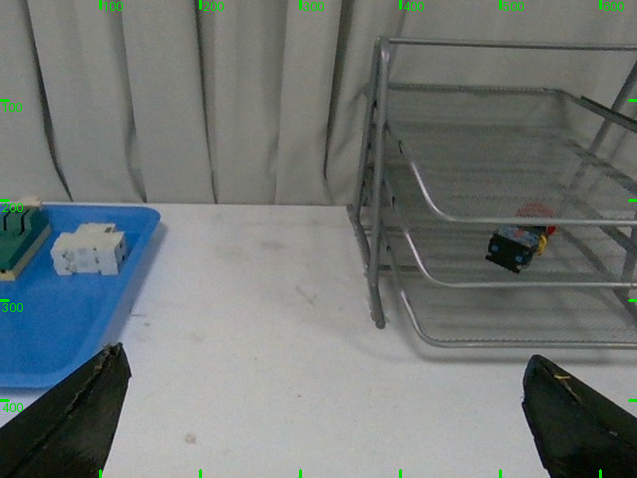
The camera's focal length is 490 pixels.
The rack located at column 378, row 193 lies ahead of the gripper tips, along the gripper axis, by 39.5 centimetres.
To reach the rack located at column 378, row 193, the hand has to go right.
